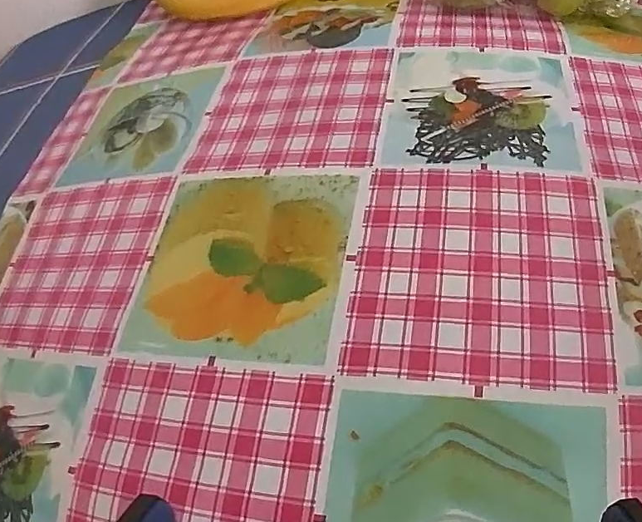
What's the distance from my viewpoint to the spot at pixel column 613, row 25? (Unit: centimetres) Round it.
34 cm
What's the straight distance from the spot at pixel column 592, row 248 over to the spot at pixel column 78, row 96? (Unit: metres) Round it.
0.44 m
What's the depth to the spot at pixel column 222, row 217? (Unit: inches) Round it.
11 in
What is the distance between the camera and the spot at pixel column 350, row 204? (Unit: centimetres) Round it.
27 cm
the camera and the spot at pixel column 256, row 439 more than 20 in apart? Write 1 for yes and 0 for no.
0
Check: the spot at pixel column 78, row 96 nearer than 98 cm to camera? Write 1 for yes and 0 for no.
1
